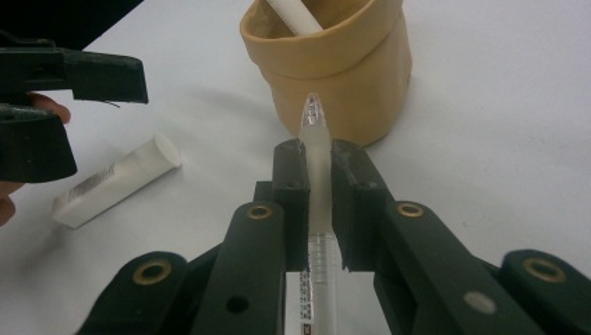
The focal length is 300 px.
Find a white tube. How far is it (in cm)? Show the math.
Pixel: (109, 186)
Opposite edges: (54, 218), (173, 147)
Span in the image = √((173 − 54)² + (218 − 147)²) = 139 px
True span ≈ 8.9 cm
Depth = focal length × true span / span in the image = 300 × 8.9 / 139 = 19.2 cm
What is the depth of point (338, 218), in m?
0.084
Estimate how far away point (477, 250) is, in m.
0.125
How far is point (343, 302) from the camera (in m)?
0.130
